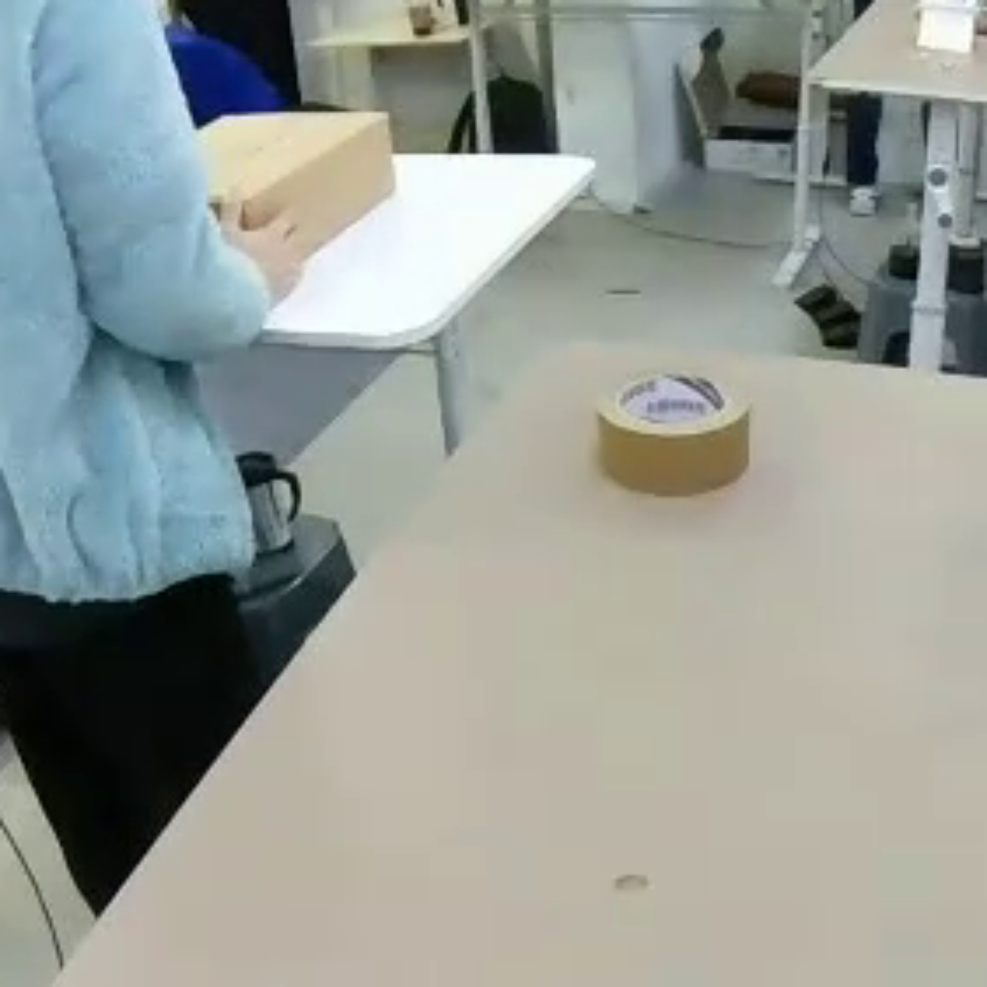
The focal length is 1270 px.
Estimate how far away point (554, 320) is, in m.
3.419
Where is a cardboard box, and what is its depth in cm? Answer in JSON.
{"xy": [323, 169], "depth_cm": 136.1}
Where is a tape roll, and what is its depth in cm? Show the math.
Position in the image: (673, 428)
Opposite edges: (600, 435), (750, 435)
Size in the image = 750 - 600 = 150 px
Real size: about 10.5 cm
Distance = focal length * real size / size in the image = 1270 * 10.5 / 150 = 88.9 cm
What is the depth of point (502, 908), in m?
0.580
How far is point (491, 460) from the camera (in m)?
0.915
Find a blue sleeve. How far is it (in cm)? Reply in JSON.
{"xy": [166, 288], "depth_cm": 78.3}
